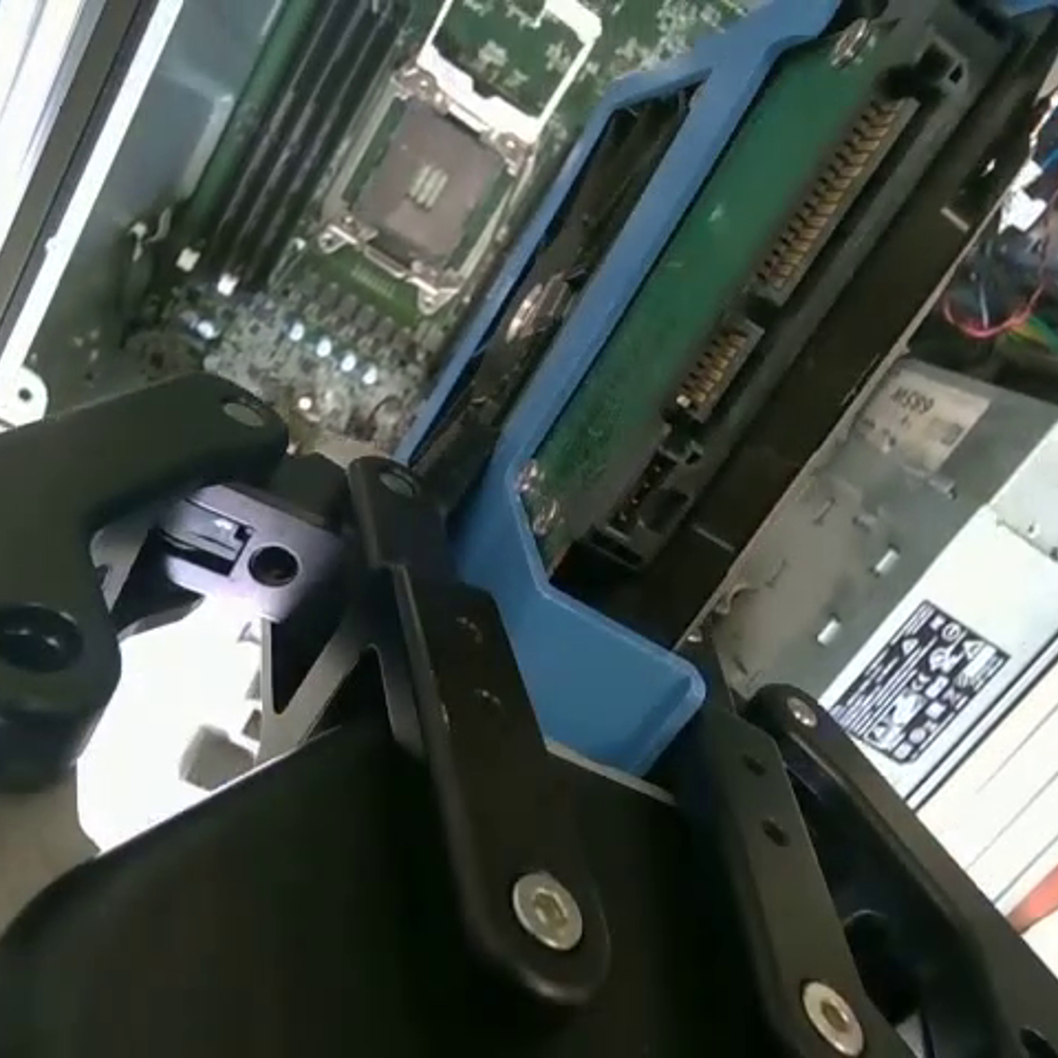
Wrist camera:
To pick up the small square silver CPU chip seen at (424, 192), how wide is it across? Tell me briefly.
Close to 2.0 inches.

